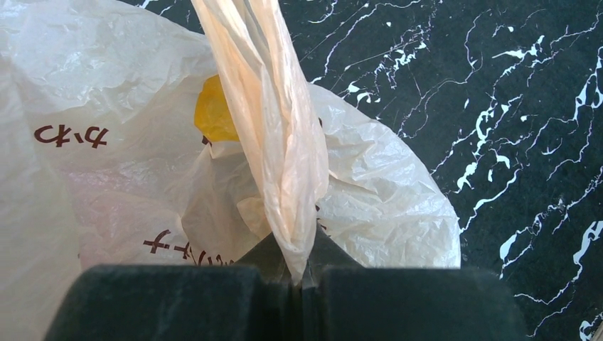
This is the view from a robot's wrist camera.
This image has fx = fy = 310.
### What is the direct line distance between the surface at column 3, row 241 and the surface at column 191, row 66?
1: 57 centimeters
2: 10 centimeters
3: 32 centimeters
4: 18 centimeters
4

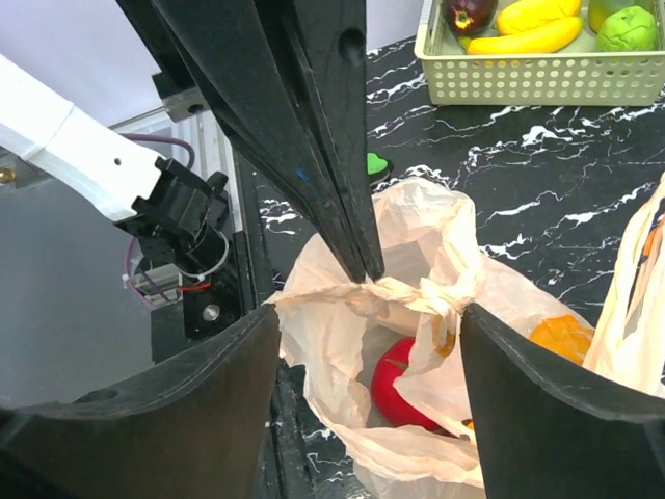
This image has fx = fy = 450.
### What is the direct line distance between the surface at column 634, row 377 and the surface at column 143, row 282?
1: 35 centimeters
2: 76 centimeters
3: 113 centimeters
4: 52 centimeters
4

